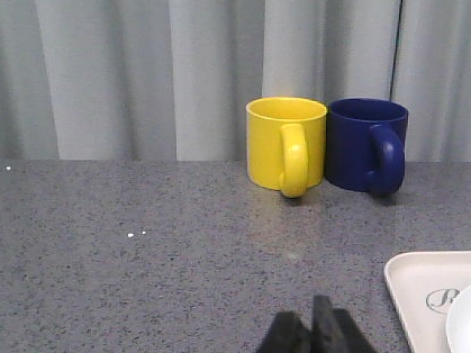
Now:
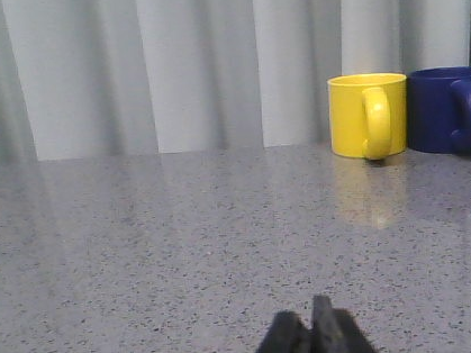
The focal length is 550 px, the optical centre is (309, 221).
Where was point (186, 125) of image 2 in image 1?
[91, 131]
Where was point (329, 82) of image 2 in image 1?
[248, 108]
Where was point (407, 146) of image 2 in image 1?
[324, 177]
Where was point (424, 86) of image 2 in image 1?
[343, 125]
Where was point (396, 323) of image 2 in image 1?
out of view
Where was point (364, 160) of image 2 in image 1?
[280, 194]
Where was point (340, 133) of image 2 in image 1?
[256, 161]
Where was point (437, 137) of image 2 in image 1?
[353, 175]
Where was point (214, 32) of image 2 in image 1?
[125, 33]
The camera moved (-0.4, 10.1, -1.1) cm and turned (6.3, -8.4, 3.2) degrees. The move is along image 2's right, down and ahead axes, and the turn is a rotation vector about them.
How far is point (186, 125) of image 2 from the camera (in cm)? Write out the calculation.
Match in image 1: (91, 131)
Lens distortion: small
Without the rotation = (91, 131) rotated by (-6.3, 8.4, -3.2) degrees = (179, 204)
Shift in y = 204 − 125 = 79 px
Pixels from centre = 204 − 221 = -17 px
Depth = (focal length × move down − pixels from centre × move ahead) / shift = (550 × 10.1 − (-17) × (-1.1)) / 79 = (5555 − 18.7) / 79 = 5536.3 / 79 = 70.1 cm
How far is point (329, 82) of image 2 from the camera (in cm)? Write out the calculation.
Match in image 1: (248, 108)
Lens distortion: small
Without the rotation = (248, 108) rotated by (-6.3, 8.4, -3.2) degrees = (325, 172)
Shift in y = 172 − 82 = 90 px
Pixels from centre = 172 − 221 = -49 px
Depth = (focal length × move down − pixels from centre × move ahead) / shift = (550 × 10.1 − (-49) × (-1.1)) / 90 = (5555 − 53.9) / 90 = 5501.1 / 90 = 61.1 cm
